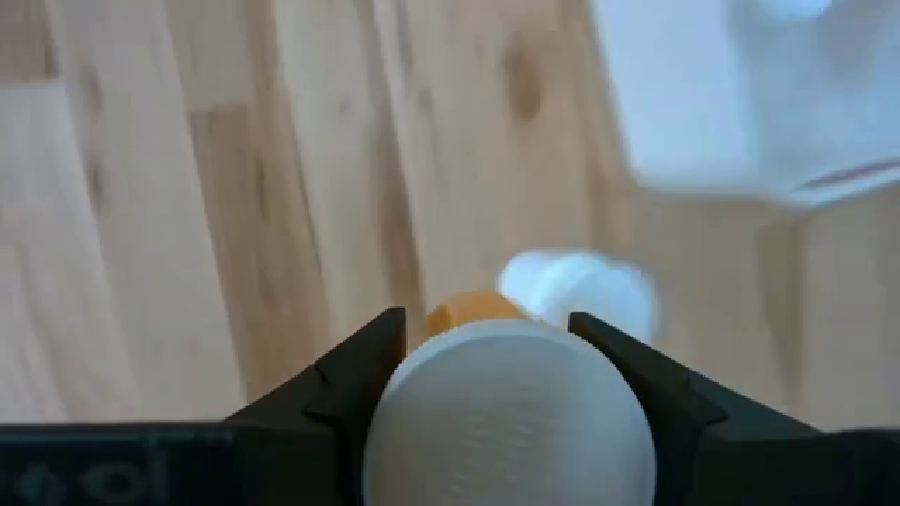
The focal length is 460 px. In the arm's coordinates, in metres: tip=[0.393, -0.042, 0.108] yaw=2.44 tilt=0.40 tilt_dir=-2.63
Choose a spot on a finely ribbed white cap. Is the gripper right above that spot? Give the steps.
Finely ribbed white cap: pixel (509, 415)
Spot straight below the gripper: (495, 336)
Error right in the picture ≈ -0.008 m (measured parallel to the ground, though from here the point appears right of the landing spot)
Error up in the picture ≈ -0.005 m
Picture right, in the arm's axes = (cos(yaw), sin(yaw)) = (cos(2.44), sin(2.44)) = (-0.764, 0.645)
Picture up, in the arm's axes = (-sin(yaw), cos(yaw)) = (-0.645, -0.764)
Move = error right × picture right + error up × picture up = -0.008 × (-0.764, 0.645) + (-0.005) × (-0.645, -0.764) = (0.009, -0.001) m
New position = tip + move = (0.393, -0.042) + (0.009, -0.001) = (0.402, -0.043) m
Length of the move = √(0.009² + (-0.001)²) = 0.009 m
Lined up (within 0.02 m)? 0.009 < 0.02, so yes
